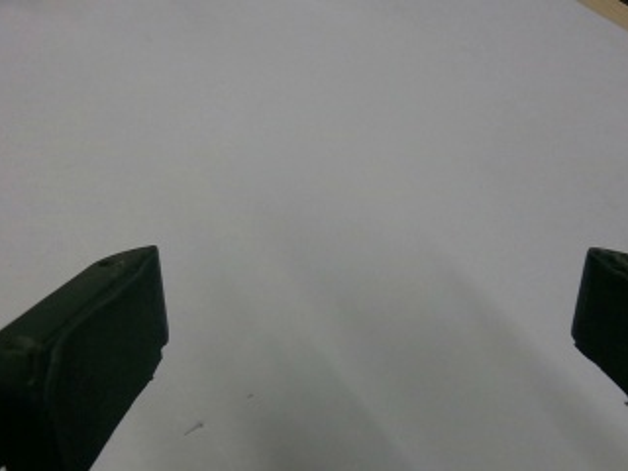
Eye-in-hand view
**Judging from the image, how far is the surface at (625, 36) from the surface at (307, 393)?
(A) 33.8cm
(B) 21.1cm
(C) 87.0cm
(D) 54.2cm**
A

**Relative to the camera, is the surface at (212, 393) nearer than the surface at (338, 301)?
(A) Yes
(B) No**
A

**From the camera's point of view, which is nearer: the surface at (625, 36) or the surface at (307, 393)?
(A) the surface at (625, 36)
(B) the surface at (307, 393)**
B

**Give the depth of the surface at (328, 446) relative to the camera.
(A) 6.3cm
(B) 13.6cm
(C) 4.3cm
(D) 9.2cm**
B

